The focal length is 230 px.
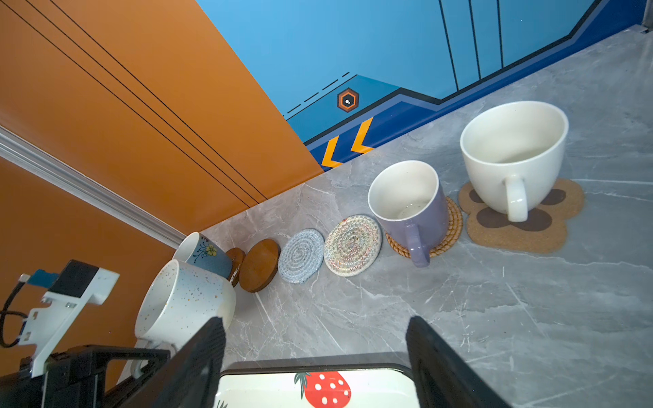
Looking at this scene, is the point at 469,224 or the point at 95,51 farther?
the point at 95,51

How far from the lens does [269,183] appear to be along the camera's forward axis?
639mm

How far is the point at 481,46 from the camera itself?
38.8 centimetres

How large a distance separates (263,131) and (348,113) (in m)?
0.195

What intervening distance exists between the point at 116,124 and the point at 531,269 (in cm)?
78.6

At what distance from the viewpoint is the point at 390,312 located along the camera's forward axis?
0.298 meters

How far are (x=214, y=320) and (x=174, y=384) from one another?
0.086 ft

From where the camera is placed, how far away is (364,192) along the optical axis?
17.67 inches

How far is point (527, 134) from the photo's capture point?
24.7 cm

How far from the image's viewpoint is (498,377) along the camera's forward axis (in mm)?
213

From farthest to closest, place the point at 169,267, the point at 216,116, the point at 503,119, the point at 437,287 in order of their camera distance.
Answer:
1. the point at 216,116
2. the point at 169,267
3. the point at 437,287
4. the point at 503,119

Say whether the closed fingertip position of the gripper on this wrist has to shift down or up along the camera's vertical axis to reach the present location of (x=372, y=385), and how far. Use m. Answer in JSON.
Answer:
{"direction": "down", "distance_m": 0.147}

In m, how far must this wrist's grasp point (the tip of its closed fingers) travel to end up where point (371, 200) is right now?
0.225

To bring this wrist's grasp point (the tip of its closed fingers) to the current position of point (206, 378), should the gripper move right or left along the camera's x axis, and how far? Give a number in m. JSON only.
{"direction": "left", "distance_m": 0.038}

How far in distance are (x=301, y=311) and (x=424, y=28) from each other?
0.479 meters

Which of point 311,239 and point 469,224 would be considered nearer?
point 469,224

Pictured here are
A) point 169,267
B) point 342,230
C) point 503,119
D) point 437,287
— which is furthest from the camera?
point 342,230

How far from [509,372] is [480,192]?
0.166 m

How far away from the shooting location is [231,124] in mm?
517

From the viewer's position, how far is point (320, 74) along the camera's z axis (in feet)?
1.421

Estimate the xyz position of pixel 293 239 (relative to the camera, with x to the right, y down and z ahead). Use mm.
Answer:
(-52, 82, 475)

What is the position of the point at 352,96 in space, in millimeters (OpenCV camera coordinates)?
(68, -190, 460)

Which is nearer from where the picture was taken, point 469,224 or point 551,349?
point 551,349

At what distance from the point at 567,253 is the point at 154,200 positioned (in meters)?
0.908

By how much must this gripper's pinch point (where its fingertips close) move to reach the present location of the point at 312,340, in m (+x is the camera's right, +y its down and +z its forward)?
(-0.009, 0.146, 0.242)

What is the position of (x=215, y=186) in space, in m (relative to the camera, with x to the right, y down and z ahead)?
(-0.295, -0.029, 0.659)

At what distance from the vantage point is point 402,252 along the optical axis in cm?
33.0
